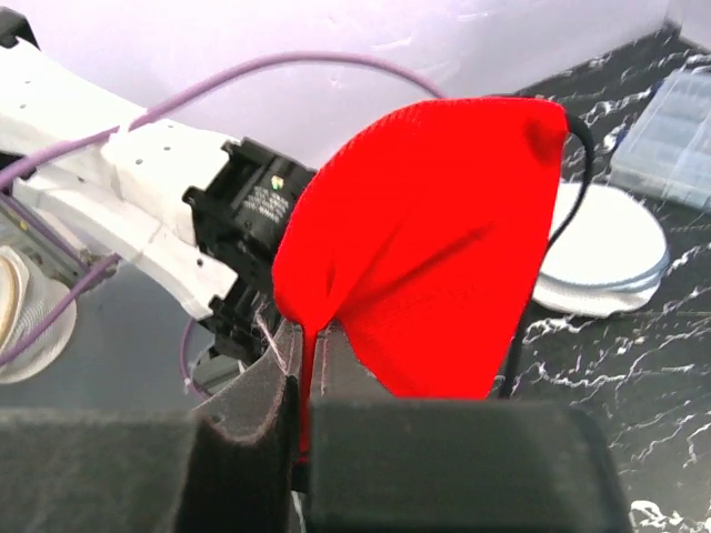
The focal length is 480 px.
Question: Give the depth of the surface at (x=151, y=396) relative to the camera.
Answer: about 57.5 centimetres

Question: Need depth of the surface at (x=398, y=204) from the camera.
Answer: about 13.1 centimetres

Question: What distance is the surface at (x=663, y=347) from the camera at?
Answer: about 48.3 centimetres

Question: What is the distance between the camera and the surface at (x=182, y=38)?
Answer: about 56.9 centimetres

Question: I'm wondering how far the surface at (x=76, y=305) is from the surface at (x=151, y=396).
Answer: about 22.4 centimetres

Question: Taking depth into account, what's the distance between the surface at (x=182, y=38) and the surface at (x=13, y=376)?
Answer: about 49.8 centimetres

